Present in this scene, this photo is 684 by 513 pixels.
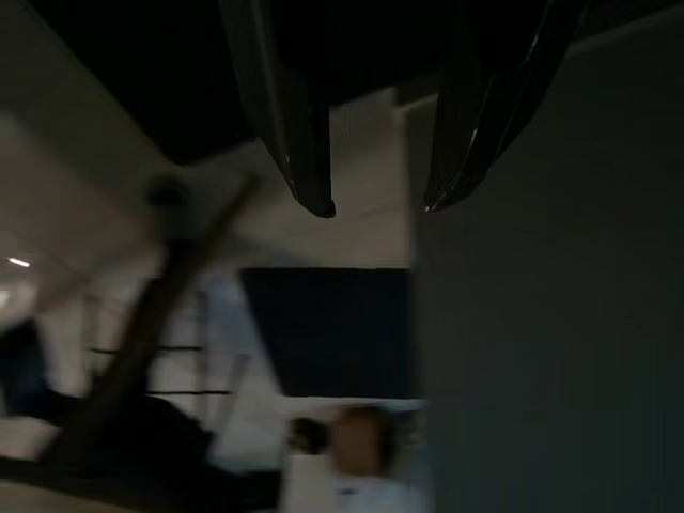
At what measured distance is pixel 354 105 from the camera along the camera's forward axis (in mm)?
824

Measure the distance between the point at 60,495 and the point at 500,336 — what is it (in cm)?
48.5

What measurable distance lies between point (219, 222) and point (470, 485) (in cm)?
66.4

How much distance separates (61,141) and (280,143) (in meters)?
1.053

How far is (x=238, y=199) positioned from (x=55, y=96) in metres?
0.407

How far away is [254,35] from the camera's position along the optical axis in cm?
6.2

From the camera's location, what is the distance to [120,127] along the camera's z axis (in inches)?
34.92

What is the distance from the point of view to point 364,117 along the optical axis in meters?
0.840

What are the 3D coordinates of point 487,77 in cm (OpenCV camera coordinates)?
(2.3, -2.9, 6.8)

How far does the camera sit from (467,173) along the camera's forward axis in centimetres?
8.7

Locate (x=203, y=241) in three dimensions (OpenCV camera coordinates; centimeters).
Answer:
(-26.3, -4.0, 81.9)

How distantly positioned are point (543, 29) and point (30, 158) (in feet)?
3.810

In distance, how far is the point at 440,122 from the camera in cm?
9.1

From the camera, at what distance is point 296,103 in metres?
0.069

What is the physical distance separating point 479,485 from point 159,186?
0.912 meters

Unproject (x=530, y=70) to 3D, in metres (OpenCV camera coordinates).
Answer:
(0.029, -0.030, 0.067)

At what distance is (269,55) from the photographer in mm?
62

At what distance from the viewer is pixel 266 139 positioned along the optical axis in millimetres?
79
